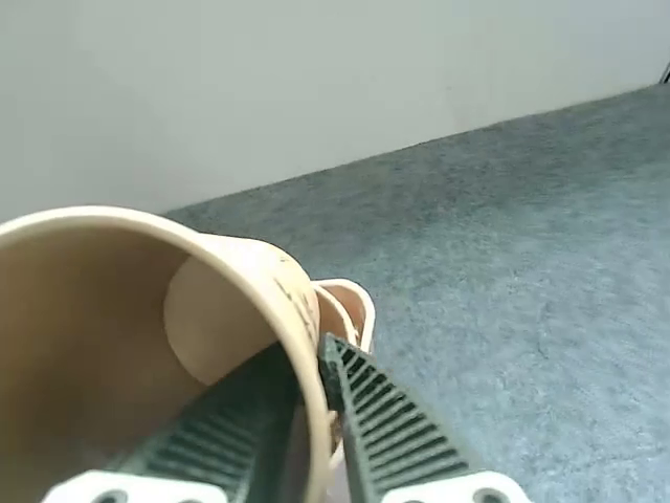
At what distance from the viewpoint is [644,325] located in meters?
0.325

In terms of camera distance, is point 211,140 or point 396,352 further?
point 211,140

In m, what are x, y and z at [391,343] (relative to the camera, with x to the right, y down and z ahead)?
(0.031, 0.066, 0.341)

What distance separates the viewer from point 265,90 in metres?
0.384

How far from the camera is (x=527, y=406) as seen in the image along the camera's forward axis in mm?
302

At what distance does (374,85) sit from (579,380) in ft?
0.911

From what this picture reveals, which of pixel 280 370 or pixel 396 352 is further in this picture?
pixel 396 352

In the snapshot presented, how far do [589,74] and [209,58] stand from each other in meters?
0.353

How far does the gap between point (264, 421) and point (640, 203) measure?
15.79 inches

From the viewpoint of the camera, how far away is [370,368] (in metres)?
0.110

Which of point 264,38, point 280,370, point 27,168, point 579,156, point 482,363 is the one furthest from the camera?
point 579,156

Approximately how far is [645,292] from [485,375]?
5.31 inches

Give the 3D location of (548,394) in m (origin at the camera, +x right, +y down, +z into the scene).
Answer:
(0.129, 0.092, 0.305)

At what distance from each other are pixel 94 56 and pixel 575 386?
0.395 meters

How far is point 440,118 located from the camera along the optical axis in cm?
45.2

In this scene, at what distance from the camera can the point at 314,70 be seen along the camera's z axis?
1.252 feet

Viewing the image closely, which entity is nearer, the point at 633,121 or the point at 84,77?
the point at 84,77

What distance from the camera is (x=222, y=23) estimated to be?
33.7 centimetres

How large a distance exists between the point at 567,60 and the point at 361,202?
231mm

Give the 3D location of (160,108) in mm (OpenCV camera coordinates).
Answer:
(-147, -113, 374)

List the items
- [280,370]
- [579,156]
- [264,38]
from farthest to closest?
[579,156]
[264,38]
[280,370]

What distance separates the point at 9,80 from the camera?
13.00 inches

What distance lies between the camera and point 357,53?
0.380m
